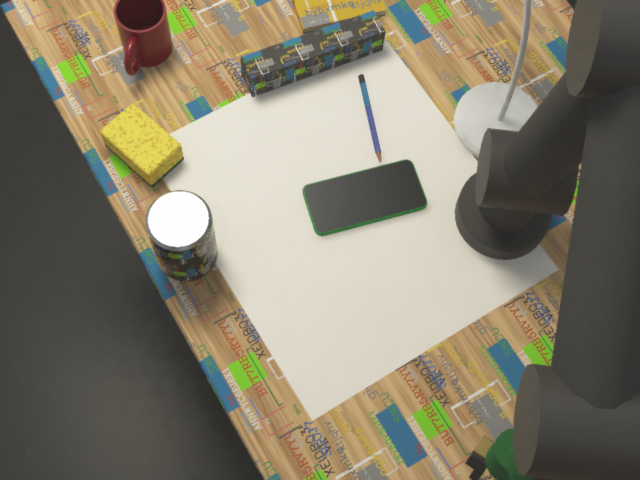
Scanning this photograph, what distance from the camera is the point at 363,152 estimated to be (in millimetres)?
1203

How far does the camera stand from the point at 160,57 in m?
1.228

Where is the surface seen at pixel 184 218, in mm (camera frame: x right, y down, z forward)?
(-150, -24, 1040)

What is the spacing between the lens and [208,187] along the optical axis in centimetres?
117.6

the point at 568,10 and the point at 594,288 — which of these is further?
the point at 568,10

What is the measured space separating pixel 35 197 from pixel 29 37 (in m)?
0.828

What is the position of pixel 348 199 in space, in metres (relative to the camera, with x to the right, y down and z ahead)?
(0.036, -0.051, 1.168)

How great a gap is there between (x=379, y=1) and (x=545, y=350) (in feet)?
1.703

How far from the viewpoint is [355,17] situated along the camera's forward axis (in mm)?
1226

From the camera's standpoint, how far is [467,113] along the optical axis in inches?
47.64

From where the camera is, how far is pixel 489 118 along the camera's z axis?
1.209 meters

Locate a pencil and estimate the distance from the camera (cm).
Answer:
(370, 117), 121.4 cm

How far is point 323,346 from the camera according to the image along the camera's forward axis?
1.105 metres

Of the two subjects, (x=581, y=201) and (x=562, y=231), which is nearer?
(x=581, y=201)

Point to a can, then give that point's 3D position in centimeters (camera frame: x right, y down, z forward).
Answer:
(182, 235), at (-15.1, -0.5, 103.2)

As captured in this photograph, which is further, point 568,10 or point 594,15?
point 568,10

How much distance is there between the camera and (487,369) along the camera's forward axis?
110.3 cm

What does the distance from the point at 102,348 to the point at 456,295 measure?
0.992 metres

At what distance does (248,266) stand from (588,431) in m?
0.538
